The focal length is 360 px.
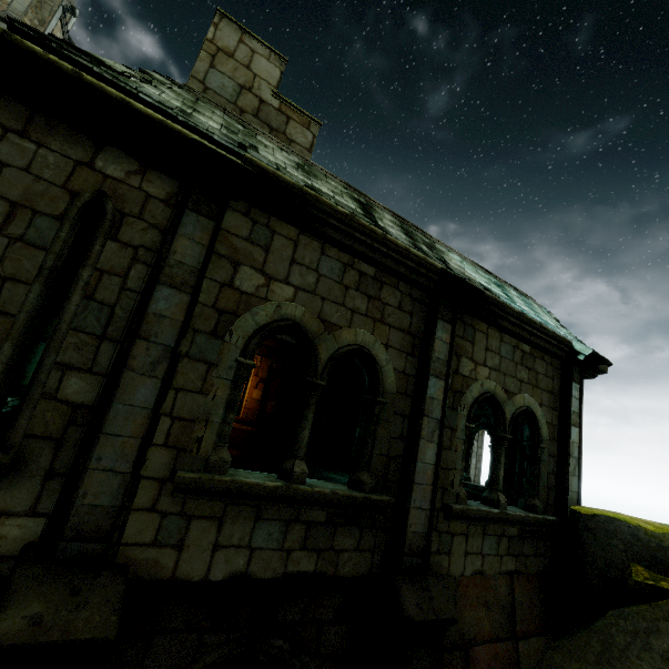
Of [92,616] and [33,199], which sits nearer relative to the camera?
[92,616]

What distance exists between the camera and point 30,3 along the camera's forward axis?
23001 mm

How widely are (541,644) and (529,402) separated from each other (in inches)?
152

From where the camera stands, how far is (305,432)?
169 inches

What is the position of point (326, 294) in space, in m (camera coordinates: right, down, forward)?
(-0.09, -0.52, 4.61)

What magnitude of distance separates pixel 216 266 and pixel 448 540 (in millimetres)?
4943

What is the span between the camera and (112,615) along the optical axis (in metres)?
2.87

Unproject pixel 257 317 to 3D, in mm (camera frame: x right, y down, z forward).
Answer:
(-872, -195, 4091)

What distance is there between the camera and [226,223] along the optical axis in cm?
404

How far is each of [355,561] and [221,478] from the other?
2.11m

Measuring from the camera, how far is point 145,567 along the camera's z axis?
328cm

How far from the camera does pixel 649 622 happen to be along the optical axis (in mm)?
4272

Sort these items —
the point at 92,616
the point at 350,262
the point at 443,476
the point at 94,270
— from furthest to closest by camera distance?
the point at 443,476 → the point at 350,262 → the point at 94,270 → the point at 92,616

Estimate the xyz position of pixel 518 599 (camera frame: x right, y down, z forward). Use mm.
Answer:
(3005, 4306, 5765)

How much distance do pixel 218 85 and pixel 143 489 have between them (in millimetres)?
6055

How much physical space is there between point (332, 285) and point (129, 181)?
250 cm

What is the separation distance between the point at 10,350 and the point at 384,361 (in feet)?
12.9

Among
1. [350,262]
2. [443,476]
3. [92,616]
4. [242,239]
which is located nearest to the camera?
[92,616]

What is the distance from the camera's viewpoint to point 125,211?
3654 mm

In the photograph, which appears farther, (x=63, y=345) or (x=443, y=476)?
(x=443, y=476)

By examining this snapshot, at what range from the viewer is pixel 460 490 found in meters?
5.44

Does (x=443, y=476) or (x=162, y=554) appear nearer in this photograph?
(x=162, y=554)

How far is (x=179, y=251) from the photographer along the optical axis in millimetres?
3771
